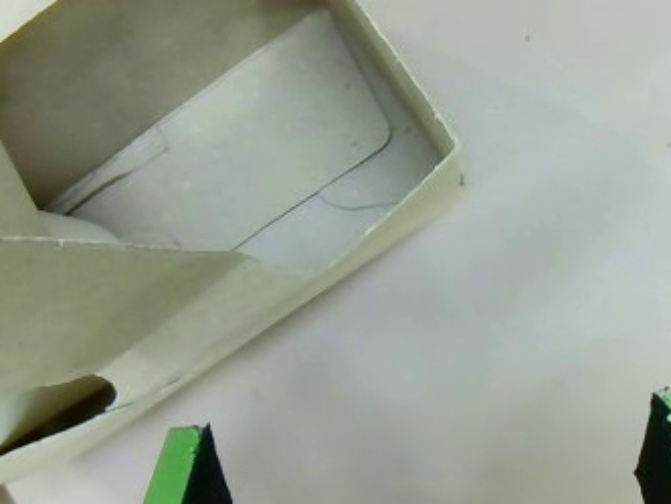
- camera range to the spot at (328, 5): 24.3 cm
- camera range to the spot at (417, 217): 22.2 cm
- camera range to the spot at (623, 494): 21.9 cm
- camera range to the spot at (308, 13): 24.7 cm
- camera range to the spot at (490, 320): 23.2 cm
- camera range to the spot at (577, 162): 22.8 cm
